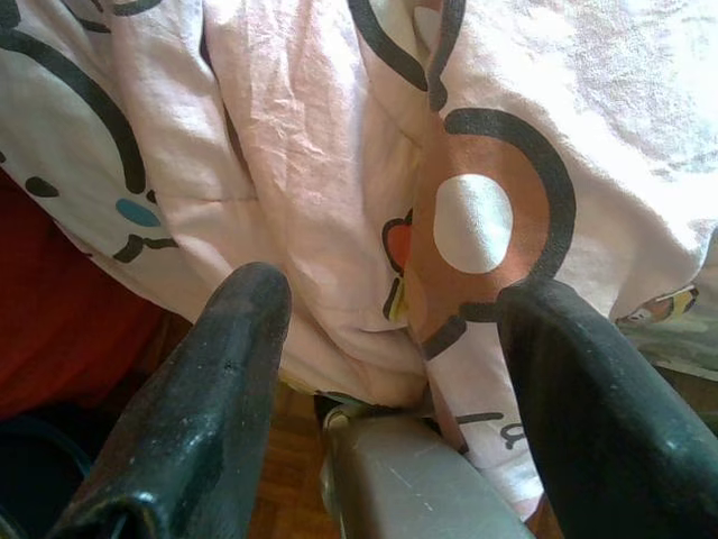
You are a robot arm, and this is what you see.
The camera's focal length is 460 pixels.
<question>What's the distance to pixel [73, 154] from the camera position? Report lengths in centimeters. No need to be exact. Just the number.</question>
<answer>24</answer>
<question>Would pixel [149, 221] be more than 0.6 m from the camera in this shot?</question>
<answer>Nope.</answer>
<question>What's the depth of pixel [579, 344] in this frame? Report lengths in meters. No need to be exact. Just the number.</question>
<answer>0.07</answer>
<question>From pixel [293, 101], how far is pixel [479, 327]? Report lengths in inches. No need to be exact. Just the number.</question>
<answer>5</answer>
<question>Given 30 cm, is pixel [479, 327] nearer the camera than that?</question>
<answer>Yep.</answer>
